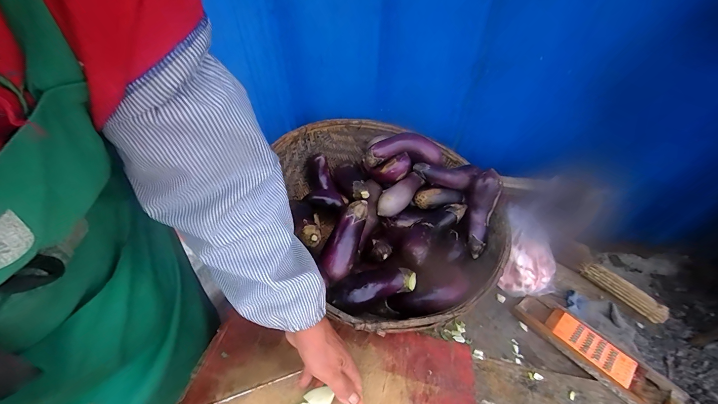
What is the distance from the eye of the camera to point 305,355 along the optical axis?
352mm

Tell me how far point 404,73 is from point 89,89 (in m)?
0.923

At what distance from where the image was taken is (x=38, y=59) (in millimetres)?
155

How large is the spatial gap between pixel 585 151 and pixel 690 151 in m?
0.230

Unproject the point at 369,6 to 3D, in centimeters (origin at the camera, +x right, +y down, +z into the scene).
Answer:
(2.2, -40.3, 62.9)

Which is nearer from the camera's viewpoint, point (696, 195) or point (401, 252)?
point (401, 252)

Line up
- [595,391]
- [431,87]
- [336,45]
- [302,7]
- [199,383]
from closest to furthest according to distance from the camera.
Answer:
[199,383] < [595,391] < [302,7] < [336,45] < [431,87]

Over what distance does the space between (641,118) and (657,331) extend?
828 mm

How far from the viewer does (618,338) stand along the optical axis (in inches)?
23.55

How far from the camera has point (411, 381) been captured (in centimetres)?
45.6

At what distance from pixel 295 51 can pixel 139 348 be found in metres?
0.627

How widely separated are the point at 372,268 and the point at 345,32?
1.696 feet

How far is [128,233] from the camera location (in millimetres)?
385

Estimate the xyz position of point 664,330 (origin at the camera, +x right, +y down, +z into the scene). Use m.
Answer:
(1.100, 0.461, 1.096)

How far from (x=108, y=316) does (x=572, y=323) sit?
0.767 metres

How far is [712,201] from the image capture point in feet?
3.170

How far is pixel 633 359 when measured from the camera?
559mm

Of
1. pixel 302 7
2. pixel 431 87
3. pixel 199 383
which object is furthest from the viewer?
pixel 431 87

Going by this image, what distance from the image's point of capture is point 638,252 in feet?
4.248

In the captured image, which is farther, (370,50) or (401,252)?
(370,50)

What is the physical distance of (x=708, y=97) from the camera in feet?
2.000

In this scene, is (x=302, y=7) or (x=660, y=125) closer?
(x=302, y=7)

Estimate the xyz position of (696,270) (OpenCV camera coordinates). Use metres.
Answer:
(1.414, 0.286, 1.276)
